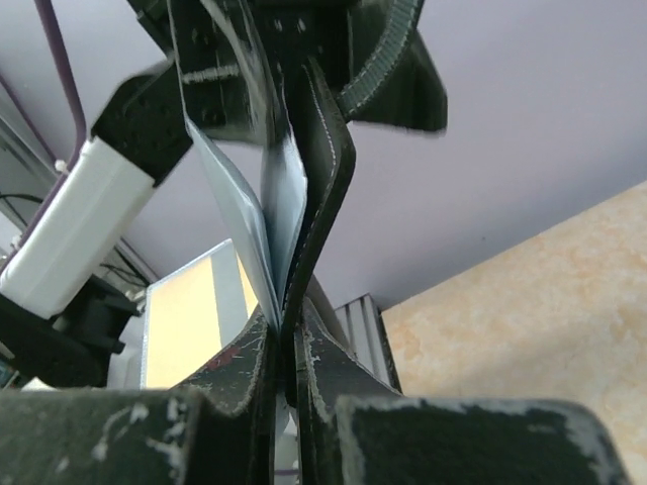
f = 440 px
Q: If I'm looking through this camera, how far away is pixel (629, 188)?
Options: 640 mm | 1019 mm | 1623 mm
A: 640 mm
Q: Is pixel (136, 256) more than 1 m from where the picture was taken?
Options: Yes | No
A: No
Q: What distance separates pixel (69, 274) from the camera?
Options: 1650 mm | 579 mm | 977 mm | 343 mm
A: 343 mm
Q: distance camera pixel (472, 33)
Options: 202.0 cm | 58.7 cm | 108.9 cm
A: 58.7 cm
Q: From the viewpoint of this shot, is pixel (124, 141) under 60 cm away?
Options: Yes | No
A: Yes
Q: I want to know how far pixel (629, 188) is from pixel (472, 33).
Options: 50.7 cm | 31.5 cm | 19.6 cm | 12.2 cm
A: 31.5 cm
